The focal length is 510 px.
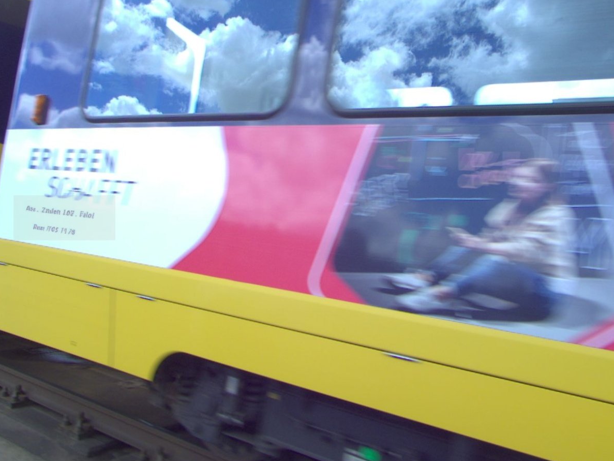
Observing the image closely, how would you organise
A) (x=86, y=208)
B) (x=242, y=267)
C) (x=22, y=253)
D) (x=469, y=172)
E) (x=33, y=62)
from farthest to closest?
(x=33, y=62) → (x=22, y=253) → (x=86, y=208) → (x=242, y=267) → (x=469, y=172)

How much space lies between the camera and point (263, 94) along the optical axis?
2.39 m

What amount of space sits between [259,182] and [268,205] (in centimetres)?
12

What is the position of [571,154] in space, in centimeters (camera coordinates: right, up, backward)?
(91, 25, -178)

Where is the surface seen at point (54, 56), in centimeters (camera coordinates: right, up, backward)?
(-162, 108, -329)

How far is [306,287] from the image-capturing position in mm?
2134

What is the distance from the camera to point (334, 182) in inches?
84.9

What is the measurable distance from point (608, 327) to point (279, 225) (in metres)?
1.30

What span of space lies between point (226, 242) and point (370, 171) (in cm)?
79

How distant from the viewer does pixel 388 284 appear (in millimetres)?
2008

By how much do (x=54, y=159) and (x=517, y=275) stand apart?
2.70 meters

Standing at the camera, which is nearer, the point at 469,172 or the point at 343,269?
the point at 469,172

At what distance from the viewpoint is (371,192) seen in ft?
6.75

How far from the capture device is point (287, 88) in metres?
2.54

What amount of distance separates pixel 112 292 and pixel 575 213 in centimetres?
223

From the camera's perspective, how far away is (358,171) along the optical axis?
2097mm

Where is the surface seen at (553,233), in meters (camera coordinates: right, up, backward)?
(0.83, -0.01, -1.74)

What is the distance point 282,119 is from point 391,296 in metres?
0.90

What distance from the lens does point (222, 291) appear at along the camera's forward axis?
7.77 feet

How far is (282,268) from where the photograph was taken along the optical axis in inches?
87.6

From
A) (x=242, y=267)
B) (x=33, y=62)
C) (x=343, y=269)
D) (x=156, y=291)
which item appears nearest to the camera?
(x=343, y=269)

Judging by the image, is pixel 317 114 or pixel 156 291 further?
pixel 156 291
